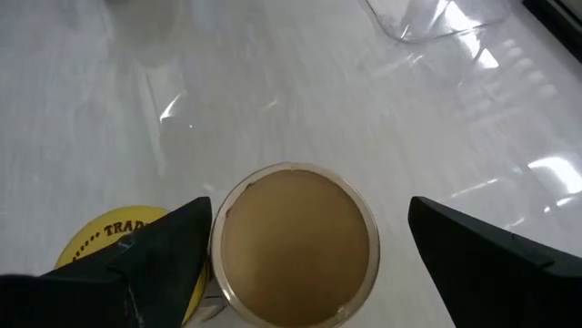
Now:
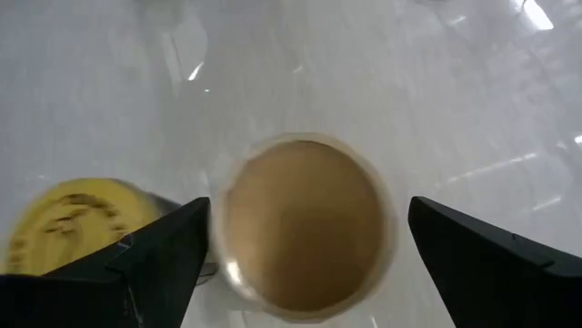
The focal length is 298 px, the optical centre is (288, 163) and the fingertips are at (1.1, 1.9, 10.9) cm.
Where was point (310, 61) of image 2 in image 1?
[295, 96]
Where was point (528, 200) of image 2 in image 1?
[499, 221]
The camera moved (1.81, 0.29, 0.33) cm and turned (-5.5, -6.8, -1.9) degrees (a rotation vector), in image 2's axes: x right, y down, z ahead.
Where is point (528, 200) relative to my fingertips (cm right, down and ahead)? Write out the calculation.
Same point in image 1: (499, 221)
Lens distortion: small
With the camera's turn undone = (499, 221) rotated by (5.5, 6.8, 1.9) degrees = (551, 204)
Parallax in x = 551 − 528 = 23 px
Pixels from centre = 551 − 288 = 263 px
Depth = (focal length × move right − pixels from centre × move ahead) / parallax = (298 × 1.81 − 263 × 0.33) / 23 = (539.38 − 86.79) / 23 = 452.59 / 23 = 19.7 cm
Right of the camera ≈ 16.1 cm
Down from the camera ≈ 2.5 cm
From the fingertips = (right, down, depth) − fingertips = (16.1, 2.5, 19.7) − (1.1, 1.9, 10.9) = (15.0, 0.6, 8.8) cm
Between the fingers? no
